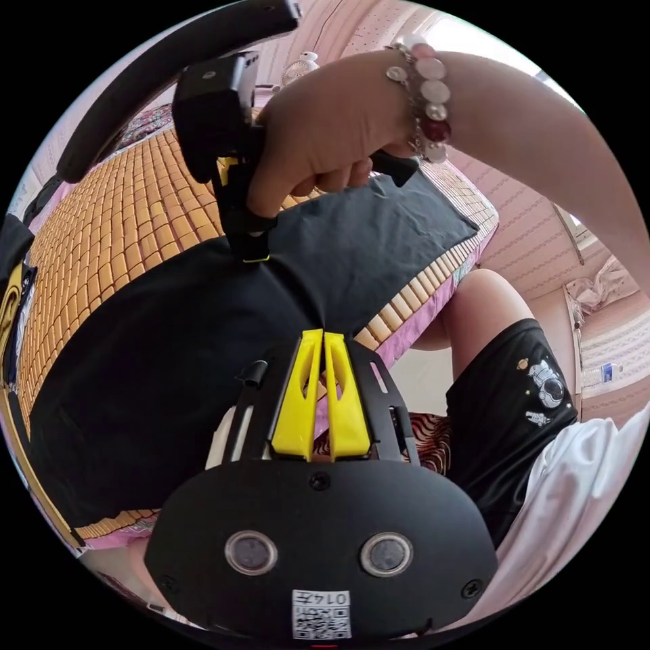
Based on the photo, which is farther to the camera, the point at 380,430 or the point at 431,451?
the point at 431,451

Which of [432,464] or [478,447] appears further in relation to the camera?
[432,464]

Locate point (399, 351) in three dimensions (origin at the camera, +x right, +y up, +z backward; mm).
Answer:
(89, -25, -227)

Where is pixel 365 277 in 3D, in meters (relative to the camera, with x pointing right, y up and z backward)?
(0.042, 0.059, -0.200)

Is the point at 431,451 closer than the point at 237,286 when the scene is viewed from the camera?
No

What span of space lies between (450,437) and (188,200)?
0.486 metres

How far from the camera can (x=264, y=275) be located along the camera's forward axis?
0.167m

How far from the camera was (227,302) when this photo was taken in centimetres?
15.1

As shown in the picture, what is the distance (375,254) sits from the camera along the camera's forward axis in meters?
0.215

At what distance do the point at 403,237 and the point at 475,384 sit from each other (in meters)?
0.227

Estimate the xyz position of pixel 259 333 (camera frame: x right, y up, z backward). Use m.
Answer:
(-0.056, -0.001, -0.152)

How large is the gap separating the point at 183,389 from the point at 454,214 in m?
0.563

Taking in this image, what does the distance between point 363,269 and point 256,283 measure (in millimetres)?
113

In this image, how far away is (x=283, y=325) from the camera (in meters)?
0.160

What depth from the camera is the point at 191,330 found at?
135 mm

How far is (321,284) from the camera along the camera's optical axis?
0.597 ft

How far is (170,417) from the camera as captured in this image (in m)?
0.111

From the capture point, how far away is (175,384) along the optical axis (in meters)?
0.120

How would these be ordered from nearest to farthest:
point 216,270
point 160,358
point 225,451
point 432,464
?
point 225,451
point 160,358
point 216,270
point 432,464

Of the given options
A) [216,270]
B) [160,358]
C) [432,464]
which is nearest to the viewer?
[160,358]

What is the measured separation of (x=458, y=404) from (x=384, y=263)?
0.220 meters

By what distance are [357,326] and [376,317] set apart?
2.6cm

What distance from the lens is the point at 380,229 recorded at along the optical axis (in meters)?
0.232
